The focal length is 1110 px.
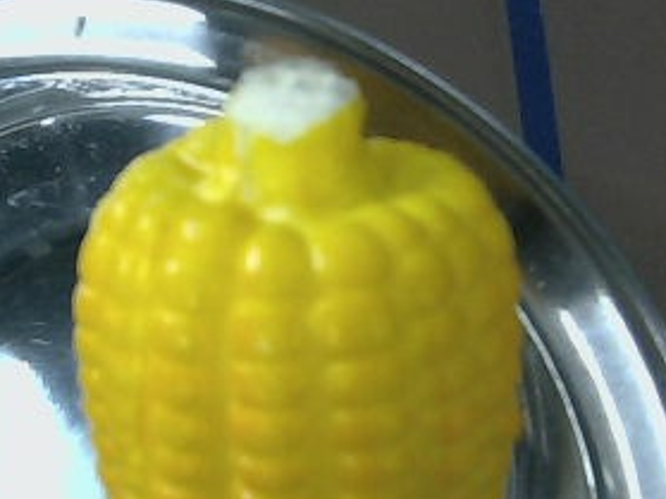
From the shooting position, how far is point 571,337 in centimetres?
20.8

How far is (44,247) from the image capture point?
29.7 cm

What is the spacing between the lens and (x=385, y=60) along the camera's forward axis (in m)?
0.20

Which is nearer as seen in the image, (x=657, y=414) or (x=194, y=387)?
(x=194, y=387)

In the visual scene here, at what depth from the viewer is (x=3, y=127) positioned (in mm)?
273

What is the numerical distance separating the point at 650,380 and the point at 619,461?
18 mm

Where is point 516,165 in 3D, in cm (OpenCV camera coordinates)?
(3.2, -1.5, 20.2)

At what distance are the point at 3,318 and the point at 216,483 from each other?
20.6 centimetres

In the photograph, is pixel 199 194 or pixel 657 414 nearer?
pixel 199 194

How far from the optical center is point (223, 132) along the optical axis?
0.11 m

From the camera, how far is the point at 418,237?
10.9 cm

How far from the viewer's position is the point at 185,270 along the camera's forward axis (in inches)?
4.14

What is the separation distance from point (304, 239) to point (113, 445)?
1.28 inches

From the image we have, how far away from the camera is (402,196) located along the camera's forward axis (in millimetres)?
112

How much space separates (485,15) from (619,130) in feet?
0.17

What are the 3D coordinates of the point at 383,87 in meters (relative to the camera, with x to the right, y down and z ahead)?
(0.009, -0.029, 0.200)

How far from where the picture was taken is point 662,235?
336mm

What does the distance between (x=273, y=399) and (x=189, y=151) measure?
0.03 m

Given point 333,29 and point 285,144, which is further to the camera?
point 333,29

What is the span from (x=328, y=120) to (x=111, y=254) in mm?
26

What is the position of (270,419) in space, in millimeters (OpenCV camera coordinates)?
(-6, 16, 106)
